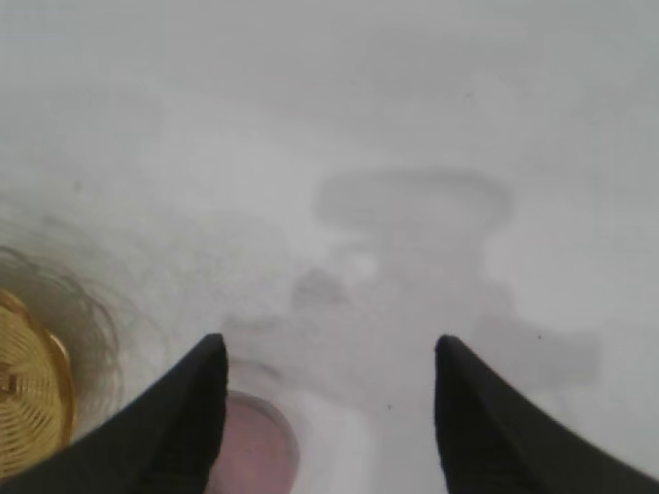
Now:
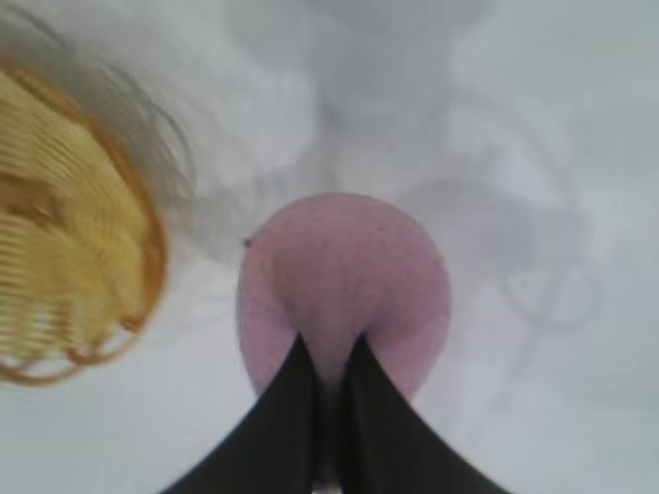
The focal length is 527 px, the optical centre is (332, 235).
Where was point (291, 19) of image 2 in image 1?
[182, 229]
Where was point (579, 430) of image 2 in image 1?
out of view
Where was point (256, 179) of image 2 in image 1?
[164, 347]
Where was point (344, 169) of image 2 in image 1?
[229, 331]
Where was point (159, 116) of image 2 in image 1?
[93, 307]
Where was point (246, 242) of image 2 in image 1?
hidden
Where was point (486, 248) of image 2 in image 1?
[350, 386]
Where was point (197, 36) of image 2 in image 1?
[120, 248]
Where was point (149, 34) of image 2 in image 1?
[88, 251]
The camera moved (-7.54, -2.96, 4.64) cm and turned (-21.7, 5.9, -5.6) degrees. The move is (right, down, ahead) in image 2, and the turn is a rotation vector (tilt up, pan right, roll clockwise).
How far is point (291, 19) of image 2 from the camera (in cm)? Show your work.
In image 1: (182, 229)
Lens distortion: small
Without the rotation = (182, 229) rotated by (21.7, -5.9, 5.6) degrees = (116, -6)
Disparity in x = 116 - 291 = -175 px
Pixels from centre = 116 - 332 = -216 px
Depth = (focal length * move right - pixels from centre * move ahead) / disparity = (527 * (-7.54) - (-216) * 4.64) / (-175) = (-3973.58 - (-1002.24)) / (-175) = -2971.34 / (-175) = 17.0 cm
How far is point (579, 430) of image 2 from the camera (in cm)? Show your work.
In image 1: out of view, so can't triangulate
Depth: about 21.9 cm
